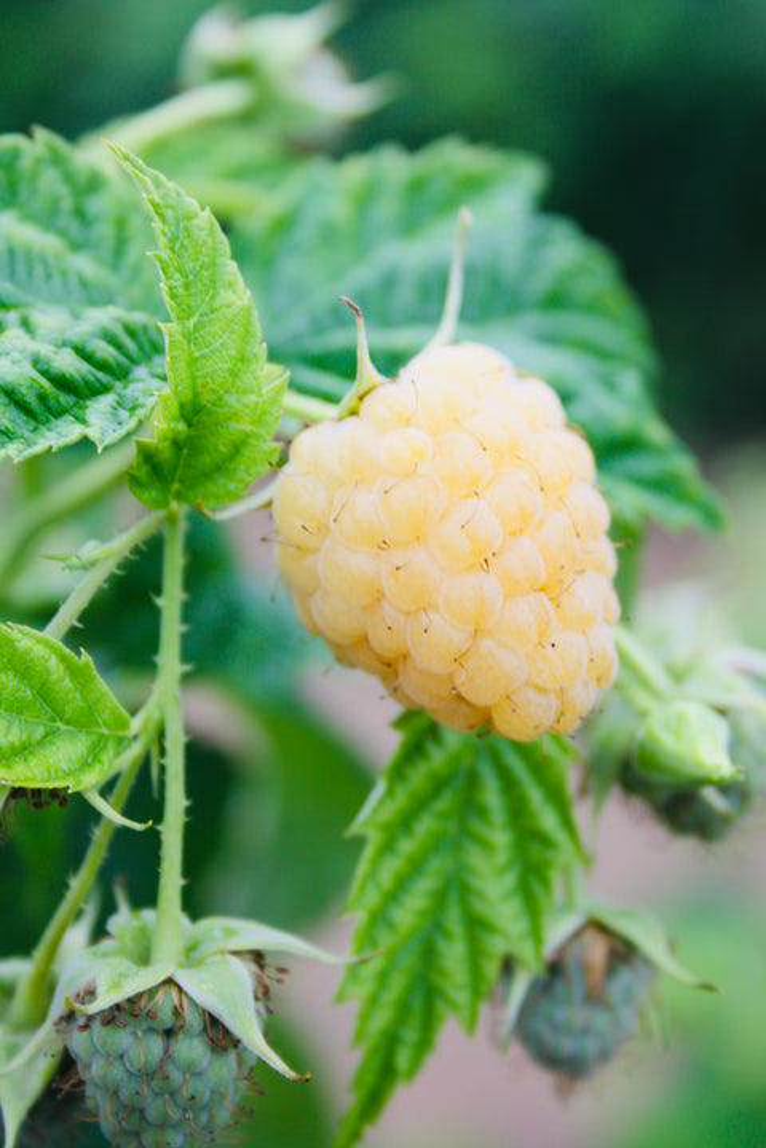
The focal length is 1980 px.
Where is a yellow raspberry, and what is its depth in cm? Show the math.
Pixel: (457, 544)
Edge pixels: (374, 388), (556, 732)
Size in the image = √((556 − 374)² + (732 − 388)²) = 389 px
Real size ≈ 2.1 cm
Depth = focal length × real size / size in the image = 1980 × 2.1 / 389 = 10.7 cm
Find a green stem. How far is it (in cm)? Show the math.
Pixel: (171, 750)
Edge pixels: (171, 963), (174, 507)
Size in the image = √((174 − 171)² + (963 − 507)²) = 456 px
Real size ≈ 2.4 cm
Depth = focal length × real size / size in the image = 1980 × 2.4 / 456 = 10.4 cm
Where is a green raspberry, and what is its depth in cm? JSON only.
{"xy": [584, 1005], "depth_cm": 13.0}
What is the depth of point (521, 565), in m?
0.106
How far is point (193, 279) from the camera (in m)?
0.105
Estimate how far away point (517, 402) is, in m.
0.110
